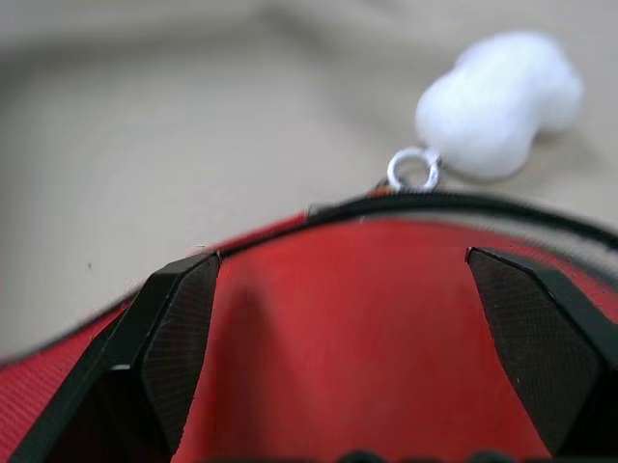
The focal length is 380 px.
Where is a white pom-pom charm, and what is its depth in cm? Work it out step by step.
Location: (514, 87)
Opposite edges: (442, 76), (520, 168)
Size in pixels = sqrt((520 - 442)^2 + (168 - 76)^2) = 121 px
Physical size ≈ 5.0 cm
Depth = focal length * physical size / size in pixels = 380 * 5.0 / 121 = 15.7 cm
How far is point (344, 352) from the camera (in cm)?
9.8
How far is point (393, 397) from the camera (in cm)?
8.8
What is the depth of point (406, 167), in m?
0.163
